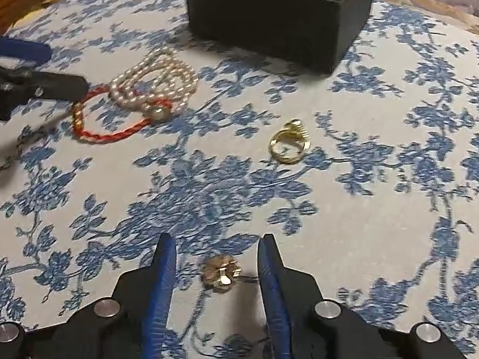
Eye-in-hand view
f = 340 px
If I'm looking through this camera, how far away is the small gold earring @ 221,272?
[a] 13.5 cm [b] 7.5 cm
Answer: [a]
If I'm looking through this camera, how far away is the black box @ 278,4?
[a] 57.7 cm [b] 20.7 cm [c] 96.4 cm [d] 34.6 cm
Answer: [b]
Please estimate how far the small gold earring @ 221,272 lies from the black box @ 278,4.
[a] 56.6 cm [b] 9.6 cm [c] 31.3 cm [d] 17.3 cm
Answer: [d]
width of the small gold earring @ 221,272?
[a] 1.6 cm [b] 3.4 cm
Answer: [a]
